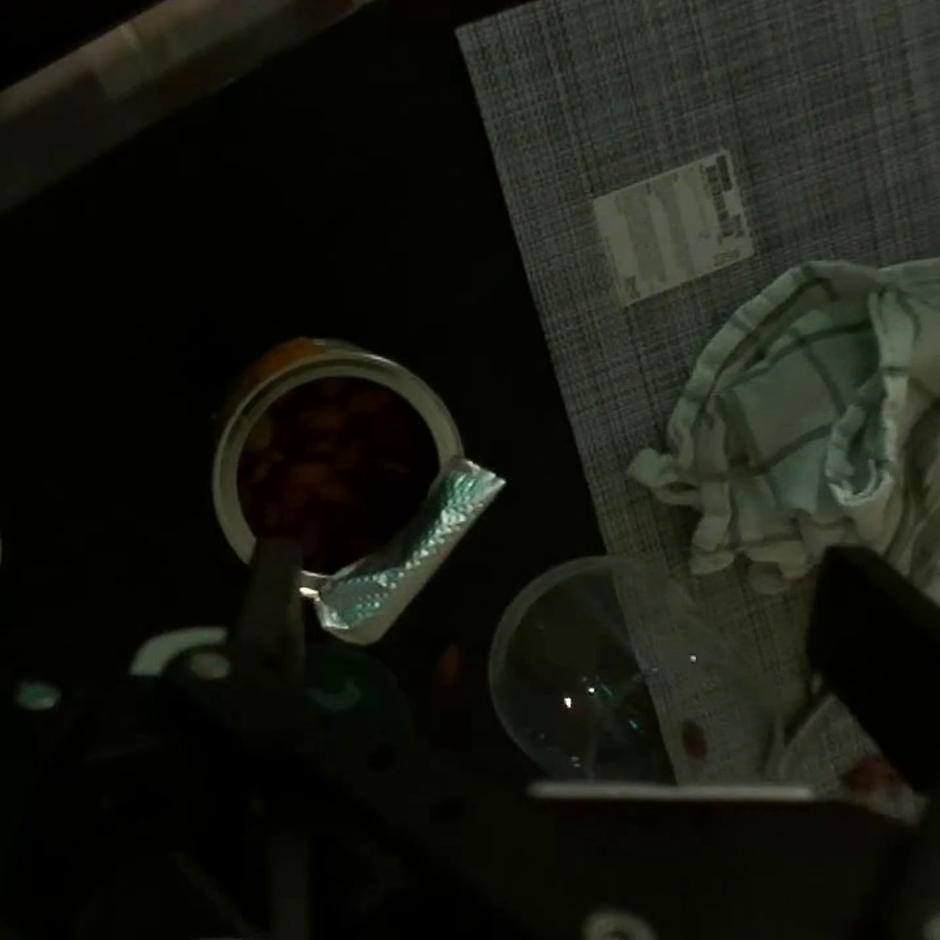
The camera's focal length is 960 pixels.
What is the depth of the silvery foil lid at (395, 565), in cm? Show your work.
Physical size ≈ 7.5 cm
Endpoints: (330, 631), (489, 471)
Apparent size = √((489 − 330)² + (631 − 471)²) = 226 px
Distance = focal length × physical size ÷ apparent size = 960 × 7.5 ÷ 226 = 31.9 cm
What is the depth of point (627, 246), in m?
0.39
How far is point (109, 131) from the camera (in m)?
1.03
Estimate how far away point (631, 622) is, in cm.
41.8
